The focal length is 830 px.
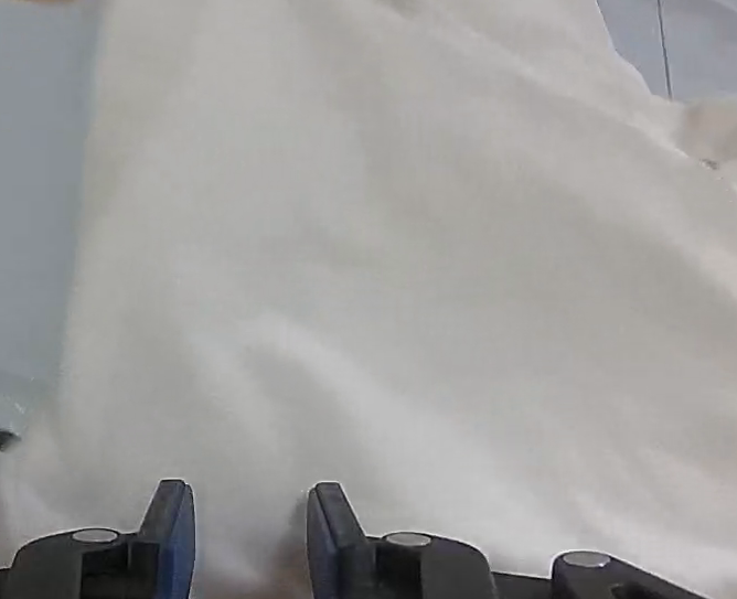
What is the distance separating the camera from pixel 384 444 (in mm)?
186

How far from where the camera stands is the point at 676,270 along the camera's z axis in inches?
9.66

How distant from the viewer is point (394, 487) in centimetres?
18.2

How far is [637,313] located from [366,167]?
0.299ft

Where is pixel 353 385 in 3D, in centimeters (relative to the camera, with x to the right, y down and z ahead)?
(-0.3, 2.0, 19.0)

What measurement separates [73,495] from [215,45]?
0.13 meters

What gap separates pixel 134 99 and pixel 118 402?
0.281 ft

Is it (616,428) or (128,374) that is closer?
(128,374)

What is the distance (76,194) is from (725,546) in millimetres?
211

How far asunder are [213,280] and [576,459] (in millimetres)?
107

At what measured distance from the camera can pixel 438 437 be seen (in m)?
0.20

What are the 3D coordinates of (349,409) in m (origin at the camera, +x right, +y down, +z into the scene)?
(-0.004, 0.025, 0.187)

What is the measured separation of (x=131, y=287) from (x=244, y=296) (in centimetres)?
2.7

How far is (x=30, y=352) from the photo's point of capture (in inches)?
7.28

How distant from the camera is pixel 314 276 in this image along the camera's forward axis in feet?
0.69

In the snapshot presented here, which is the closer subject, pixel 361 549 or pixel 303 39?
pixel 361 549

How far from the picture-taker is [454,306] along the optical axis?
0.723 feet

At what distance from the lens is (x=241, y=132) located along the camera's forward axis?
0.712 feet

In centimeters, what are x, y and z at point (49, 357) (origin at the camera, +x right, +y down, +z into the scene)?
(-7.6, 1.4, 18.6)

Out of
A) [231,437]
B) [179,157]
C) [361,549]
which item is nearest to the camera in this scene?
[361,549]

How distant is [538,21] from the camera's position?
267 millimetres

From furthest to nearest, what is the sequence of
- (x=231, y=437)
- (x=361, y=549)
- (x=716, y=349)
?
(x=716, y=349) → (x=231, y=437) → (x=361, y=549)

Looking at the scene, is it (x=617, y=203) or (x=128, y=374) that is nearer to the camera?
(x=128, y=374)
